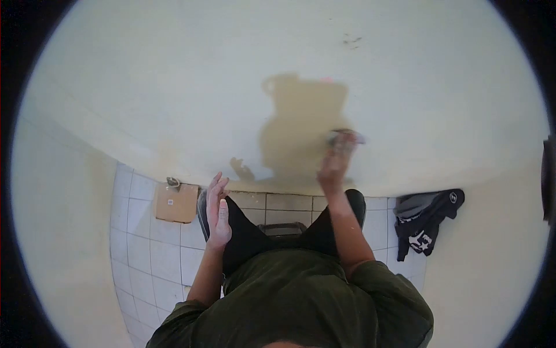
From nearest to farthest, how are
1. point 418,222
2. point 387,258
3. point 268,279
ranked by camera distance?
point 268,279
point 418,222
point 387,258

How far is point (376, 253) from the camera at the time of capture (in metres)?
1.12

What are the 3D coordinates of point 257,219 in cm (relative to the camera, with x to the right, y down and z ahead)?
(-16.5, 25.6, 111.2)

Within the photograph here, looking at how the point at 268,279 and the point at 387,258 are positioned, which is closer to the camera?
the point at 268,279

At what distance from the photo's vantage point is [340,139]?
1.246ft

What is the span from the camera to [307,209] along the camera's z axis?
1.14m

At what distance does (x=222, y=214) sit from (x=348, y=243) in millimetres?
317

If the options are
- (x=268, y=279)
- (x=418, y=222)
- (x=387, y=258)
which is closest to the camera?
(x=268, y=279)

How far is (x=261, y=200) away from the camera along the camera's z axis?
3.741 ft

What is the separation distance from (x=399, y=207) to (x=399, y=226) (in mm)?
142

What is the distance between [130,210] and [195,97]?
135.9 centimetres

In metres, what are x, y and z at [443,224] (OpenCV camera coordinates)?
(1.178, 0.326, 0.874)

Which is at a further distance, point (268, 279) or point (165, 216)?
point (165, 216)

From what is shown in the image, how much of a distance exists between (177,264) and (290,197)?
0.91 m

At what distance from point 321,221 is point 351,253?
289 millimetres

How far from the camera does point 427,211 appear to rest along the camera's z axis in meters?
0.89

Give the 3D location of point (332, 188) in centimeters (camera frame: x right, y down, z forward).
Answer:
(13.0, 2.2, 45.0)

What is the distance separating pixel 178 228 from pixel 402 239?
1.56m

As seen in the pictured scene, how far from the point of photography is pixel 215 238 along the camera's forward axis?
14.43 inches

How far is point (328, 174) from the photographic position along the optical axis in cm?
44.4

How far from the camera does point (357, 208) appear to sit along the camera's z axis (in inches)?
28.06

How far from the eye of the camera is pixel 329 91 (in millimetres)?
259
